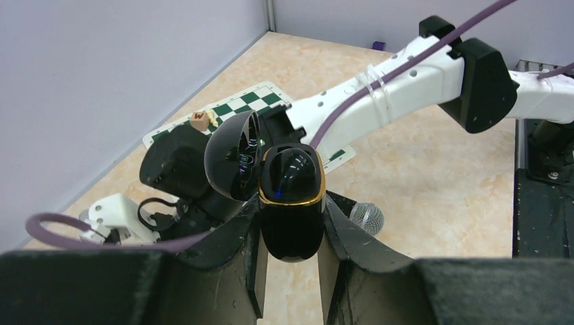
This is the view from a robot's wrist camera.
Tell me the distance from the viewpoint to the spot at pixel (265, 117). In cm, please. No need to be exact.

32 cm from the camera.

Distance of the spot at pixel (491, 139) from the lens in cm? No need to be exact.

The camera is 58 cm from the spot at pixel (491, 139).

Depth estimate for the spot at pixel (78, 158), please. In cm, please. No need to be exact.

Close to 55 cm.

Quick one: depth of the spot at pixel (51, 40) in cm? No need to be exact.

It's roughly 46 cm from the lens.

What's the camera depth reading for the spot at pixel (59, 82) in cm? No need to be exact.

About 49 cm.

please estimate depth for the spot at pixel (408, 208)
In cm, please. No need to be exact.

Around 48 cm.

Estimate the camera's range to the spot at pixel (558, 108). In cm, please. No need to be exact.

It's 40 cm away.

Determine the distance from the spot at pixel (78, 158) to the spot at pixel (59, 82). In cm, please. No need to be exact.

Roughly 14 cm.

